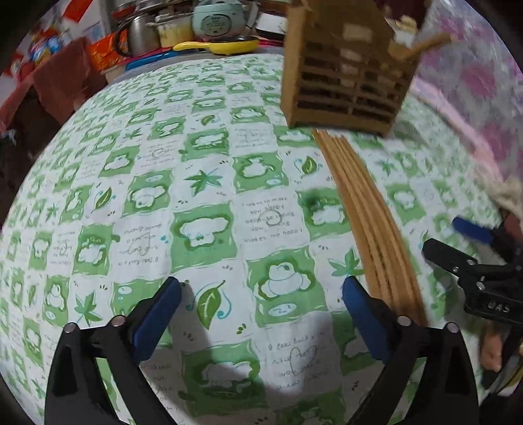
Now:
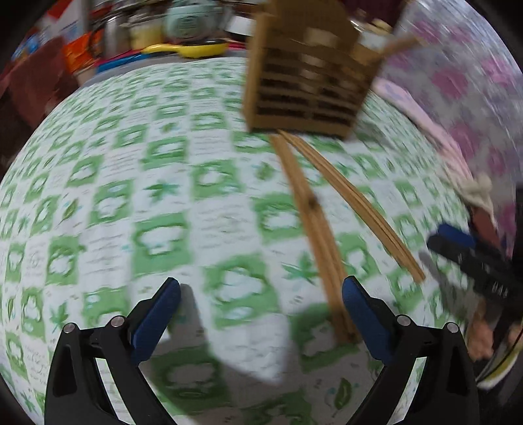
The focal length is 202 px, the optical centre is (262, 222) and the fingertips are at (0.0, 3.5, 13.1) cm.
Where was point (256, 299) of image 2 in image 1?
[302, 295]
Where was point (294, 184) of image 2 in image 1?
[339, 179]
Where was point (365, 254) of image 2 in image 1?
[408, 254]
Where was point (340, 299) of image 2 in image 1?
[384, 298]
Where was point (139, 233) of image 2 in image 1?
[179, 224]
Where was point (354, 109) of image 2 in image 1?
[393, 106]
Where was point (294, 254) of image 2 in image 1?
[341, 250]
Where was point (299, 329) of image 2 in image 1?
[343, 328]
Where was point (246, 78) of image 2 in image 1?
[282, 74]
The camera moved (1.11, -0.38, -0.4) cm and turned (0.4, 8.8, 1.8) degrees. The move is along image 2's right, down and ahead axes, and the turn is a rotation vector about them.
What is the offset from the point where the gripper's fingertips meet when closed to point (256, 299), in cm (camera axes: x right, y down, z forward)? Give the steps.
In image 1: (302, 295)
Lens distortion: too large to triangulate
Estimated depth ≈ 12.0 cm
Right of the camera ≈ -0.4 cm
Down from the camera ≈ 4.8 cm
Offset = (right, down, depth) - fingertips = (-0.4, 4.8, 12.0) - (0.0, 3.5, 13.1) = (-0.4, 1.3, -1.1) cm
Is that point where the fingertips would close? yes
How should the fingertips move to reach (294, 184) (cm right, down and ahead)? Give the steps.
In image 1: (339, 179)
Lens distortion: too large to triangulate
Estimated depth ≈ 17.6 cm
Right of the camera = (x - centre x) · depth / focal length = (294 - 262) · 17.6 / 202 = 2.8 cm
Down from the camera = (y - centre y) · depth / focal length = (184 - 222) · 17.6 / 202 = -3.3 cm
Offset = (right, down, depth) - fingertips = (2.8, -3.3, 17.6) - (0.0, 3.5, 13.1) = (2.8, -6.8, 4.5) cm
Is that point where the fingertips would close? no
